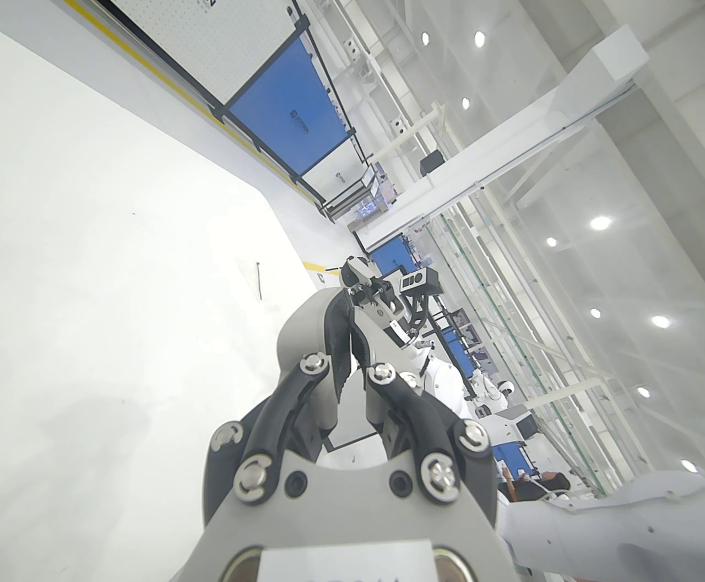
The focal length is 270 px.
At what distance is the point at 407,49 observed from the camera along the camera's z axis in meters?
4.048

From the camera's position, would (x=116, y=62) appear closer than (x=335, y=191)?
Yes

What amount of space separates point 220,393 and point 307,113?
2.814m

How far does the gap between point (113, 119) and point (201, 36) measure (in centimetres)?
198.2

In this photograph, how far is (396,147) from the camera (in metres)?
4.158

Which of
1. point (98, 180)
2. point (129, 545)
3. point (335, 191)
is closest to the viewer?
point (129, 545)

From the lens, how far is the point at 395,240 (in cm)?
407.2

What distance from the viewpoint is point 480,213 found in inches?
165.73

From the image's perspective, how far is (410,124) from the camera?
422.0 centimetres

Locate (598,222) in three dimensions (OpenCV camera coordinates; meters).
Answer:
(2.873, -0.972, 2.778)

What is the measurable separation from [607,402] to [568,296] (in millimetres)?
1714

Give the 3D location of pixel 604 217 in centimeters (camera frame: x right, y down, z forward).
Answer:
(284.1, -100.0, 267.4)

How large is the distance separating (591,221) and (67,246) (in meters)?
4.177

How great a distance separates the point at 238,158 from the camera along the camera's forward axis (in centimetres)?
205.5

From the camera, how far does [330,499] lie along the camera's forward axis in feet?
0.195

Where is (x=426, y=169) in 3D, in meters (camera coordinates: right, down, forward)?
(1.149, -1.983, 3.568)

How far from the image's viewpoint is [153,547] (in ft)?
0.590

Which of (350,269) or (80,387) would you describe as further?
(350,269)

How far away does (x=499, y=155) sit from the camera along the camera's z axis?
277.7 centimetres

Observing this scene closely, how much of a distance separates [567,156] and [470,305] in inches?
100.19

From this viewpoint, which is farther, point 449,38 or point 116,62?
point 449,38

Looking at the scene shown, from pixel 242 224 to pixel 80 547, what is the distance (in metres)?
0.516

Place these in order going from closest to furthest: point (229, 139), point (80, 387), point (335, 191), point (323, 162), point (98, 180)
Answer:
point (80, 387) → point (98, 180) → point (229, 139) → point (323, 162) → point (335, 191)
